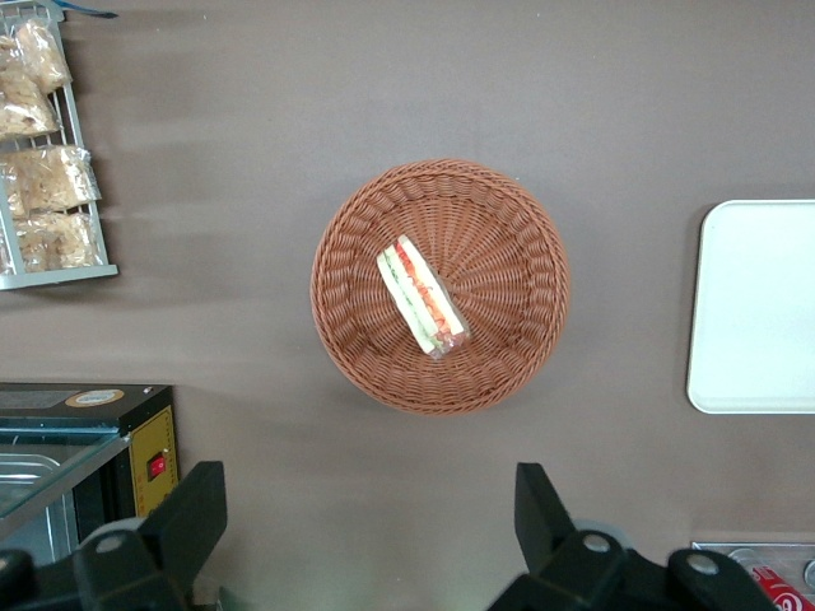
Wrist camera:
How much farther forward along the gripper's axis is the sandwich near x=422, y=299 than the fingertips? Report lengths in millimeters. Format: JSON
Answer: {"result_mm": 358}
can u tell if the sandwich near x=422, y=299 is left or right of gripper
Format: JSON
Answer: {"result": "right"}
